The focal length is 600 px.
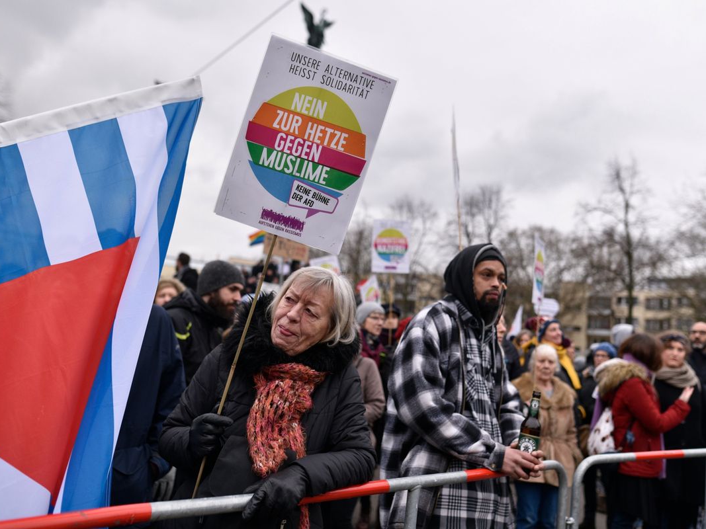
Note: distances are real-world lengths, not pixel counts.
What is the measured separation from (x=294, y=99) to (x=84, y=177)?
2.90 ft

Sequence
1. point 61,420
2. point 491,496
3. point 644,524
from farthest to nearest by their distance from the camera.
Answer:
point 644,524 → point 491,496 → point 61,420

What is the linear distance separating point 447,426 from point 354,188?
1144 millimetres

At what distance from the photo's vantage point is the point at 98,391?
190cm

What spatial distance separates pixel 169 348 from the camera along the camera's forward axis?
3.22m

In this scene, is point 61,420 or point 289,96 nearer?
point 61,420

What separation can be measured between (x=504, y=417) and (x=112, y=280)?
2171mm

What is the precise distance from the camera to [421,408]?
2735 mm

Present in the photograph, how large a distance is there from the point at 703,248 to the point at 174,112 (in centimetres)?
2393

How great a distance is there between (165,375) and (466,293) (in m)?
1.66

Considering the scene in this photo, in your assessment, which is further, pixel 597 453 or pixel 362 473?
pixel 597 453

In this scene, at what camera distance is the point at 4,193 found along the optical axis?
1.76 meters

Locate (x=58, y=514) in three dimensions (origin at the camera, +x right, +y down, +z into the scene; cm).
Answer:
(-82, 70, 170)

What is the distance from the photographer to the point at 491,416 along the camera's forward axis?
3.02 metres

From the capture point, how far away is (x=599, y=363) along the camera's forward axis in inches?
271

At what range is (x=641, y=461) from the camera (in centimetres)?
453

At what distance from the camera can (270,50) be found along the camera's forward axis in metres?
2.33

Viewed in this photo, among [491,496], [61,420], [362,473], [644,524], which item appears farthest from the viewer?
[644,524]

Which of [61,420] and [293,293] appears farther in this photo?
[293,293]

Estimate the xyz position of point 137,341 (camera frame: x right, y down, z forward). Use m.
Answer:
(-0.69, 0.25, 1.95)

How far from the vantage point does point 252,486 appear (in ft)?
6.66

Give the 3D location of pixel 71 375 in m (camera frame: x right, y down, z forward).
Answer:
(-0.85, 0.33, 1.84)

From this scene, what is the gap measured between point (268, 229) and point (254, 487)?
3.22ft
